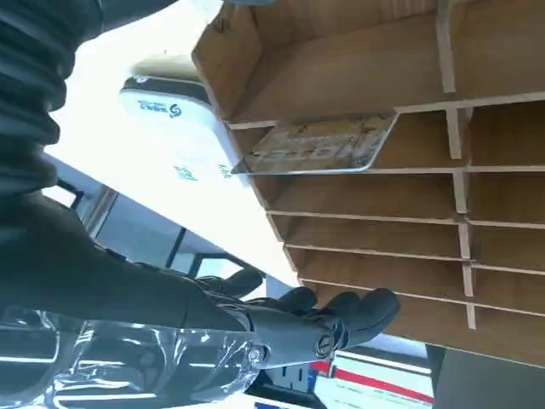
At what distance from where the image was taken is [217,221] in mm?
589

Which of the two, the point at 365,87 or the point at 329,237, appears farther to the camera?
the point at 329,237

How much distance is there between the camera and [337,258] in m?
0.226

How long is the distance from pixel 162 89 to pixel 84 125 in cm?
17.6

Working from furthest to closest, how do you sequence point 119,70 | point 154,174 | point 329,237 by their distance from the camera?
point 154,174, point 119,70, point 329,237

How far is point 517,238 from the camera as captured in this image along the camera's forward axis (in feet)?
0.517

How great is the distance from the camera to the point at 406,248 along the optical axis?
17.8cm

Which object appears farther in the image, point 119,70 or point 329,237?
point 119,70

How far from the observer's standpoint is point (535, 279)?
0.549 ft

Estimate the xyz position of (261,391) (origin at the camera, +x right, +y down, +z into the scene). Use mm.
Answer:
(-35, 653, 1283)

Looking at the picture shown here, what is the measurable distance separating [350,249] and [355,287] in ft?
0.097

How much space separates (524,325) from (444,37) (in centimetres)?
15.7

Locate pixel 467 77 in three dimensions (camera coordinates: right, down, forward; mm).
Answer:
(67, -43, 120)

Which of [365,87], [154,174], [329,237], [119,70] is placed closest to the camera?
[365,87]

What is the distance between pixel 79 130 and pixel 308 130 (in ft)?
1.206

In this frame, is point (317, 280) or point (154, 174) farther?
point (154, 174)

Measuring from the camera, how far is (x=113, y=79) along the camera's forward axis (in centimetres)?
32.4

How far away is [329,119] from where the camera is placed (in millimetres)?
147

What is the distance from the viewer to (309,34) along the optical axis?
183 millimetres

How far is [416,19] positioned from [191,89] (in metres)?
0.179

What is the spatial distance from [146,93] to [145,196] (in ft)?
0.985

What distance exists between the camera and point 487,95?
0.367ft

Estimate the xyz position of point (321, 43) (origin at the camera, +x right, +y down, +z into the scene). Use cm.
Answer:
(2.4, -7.8, 17.8)
